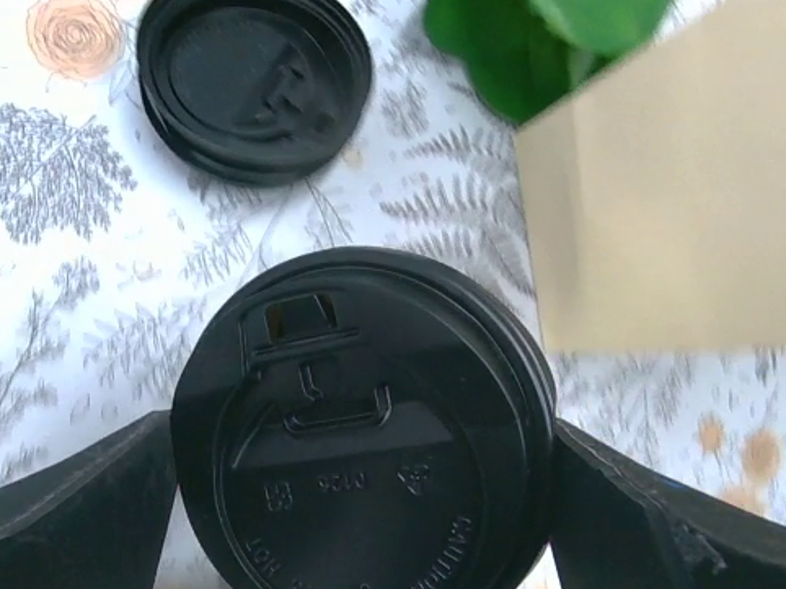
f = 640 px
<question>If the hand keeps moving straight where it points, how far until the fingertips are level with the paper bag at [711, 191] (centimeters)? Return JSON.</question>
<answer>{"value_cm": 9.3}</answer>
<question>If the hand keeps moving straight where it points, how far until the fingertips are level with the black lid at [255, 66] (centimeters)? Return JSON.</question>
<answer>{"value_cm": 17.6}</answer>
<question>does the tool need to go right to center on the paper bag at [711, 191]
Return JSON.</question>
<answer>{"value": true}</answer>
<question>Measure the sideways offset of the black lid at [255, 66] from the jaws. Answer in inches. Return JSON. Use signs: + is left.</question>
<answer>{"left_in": 1.7}</answer>
